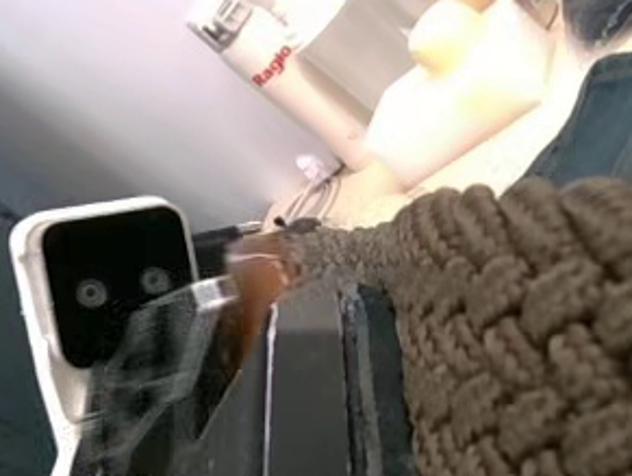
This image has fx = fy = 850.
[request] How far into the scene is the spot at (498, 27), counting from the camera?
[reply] about 64.6 cm
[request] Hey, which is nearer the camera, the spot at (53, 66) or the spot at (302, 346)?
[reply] the spot at (302, 346)
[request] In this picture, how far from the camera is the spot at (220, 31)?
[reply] about 82.1 cm
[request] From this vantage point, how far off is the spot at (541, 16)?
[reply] about 68.7 cm
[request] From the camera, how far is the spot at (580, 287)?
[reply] about 6.0 cm
